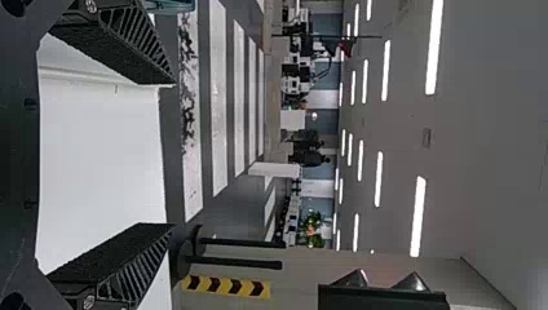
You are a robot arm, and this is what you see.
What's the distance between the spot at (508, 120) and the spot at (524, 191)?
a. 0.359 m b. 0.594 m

b

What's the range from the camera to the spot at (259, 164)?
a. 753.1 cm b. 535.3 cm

b

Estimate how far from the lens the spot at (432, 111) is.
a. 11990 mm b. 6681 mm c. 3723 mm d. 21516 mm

c

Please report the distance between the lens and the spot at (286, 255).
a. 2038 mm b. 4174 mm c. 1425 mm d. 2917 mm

d

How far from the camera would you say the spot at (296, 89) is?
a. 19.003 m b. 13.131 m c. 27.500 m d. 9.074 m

d

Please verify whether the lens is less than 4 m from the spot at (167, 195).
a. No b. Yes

b

